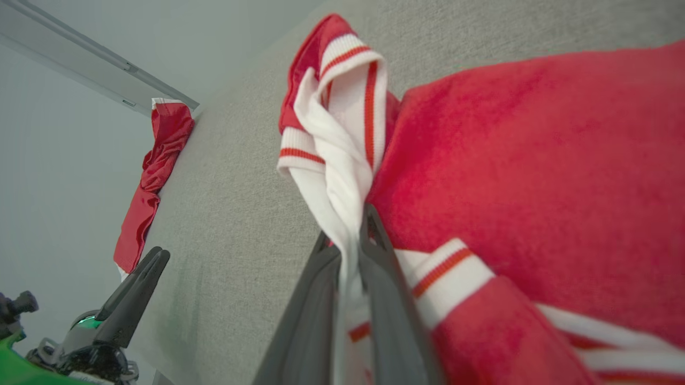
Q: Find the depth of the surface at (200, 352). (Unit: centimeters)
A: 23.4
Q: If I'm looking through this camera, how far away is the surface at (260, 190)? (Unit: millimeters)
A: 242
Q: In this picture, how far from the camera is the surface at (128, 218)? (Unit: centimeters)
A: 51.8
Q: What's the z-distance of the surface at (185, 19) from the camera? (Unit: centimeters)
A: 71.0
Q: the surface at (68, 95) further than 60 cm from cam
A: Yes.
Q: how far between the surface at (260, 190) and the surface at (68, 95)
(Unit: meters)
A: 0.969
